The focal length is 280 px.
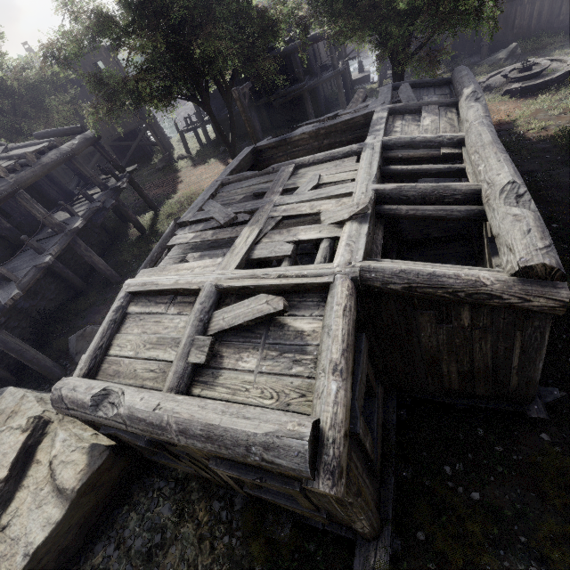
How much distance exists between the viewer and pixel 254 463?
2918mm

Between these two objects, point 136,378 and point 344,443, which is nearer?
point 344,443

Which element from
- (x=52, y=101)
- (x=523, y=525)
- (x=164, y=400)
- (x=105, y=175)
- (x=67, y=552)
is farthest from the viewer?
(x=52, y=101)

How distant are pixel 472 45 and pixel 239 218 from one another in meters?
26.5

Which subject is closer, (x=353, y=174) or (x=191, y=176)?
(x=353, y=174)

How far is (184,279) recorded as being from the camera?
5.19m

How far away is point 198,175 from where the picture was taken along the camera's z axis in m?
21.1

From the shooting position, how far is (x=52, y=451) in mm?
5129

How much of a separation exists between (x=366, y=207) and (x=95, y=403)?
16.6ft

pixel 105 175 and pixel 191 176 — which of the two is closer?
pixel 105 175

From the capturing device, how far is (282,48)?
64.1 ft

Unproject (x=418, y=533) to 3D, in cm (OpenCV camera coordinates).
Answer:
(198, 370, 424)

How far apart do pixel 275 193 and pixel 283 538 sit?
21.4 feet

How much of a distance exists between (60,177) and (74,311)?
720 inches

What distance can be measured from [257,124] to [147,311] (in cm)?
2178

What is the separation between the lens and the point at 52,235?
11.1 meters

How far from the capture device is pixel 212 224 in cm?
671

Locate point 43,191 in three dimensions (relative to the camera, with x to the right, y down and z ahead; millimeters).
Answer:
(-11593, -4462, 13664)

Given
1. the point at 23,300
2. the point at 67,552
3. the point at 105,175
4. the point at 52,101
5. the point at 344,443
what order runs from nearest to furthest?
the point at 344,443 < the point at 67,552 < the point at 23,300 < the point at 105,175 < the point at 52,101

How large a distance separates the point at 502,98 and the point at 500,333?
55.9 feet

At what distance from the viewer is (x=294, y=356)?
367 cm

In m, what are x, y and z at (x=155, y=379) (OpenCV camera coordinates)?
(-1.97, 1.44, 4.33)

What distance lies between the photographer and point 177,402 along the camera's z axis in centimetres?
351
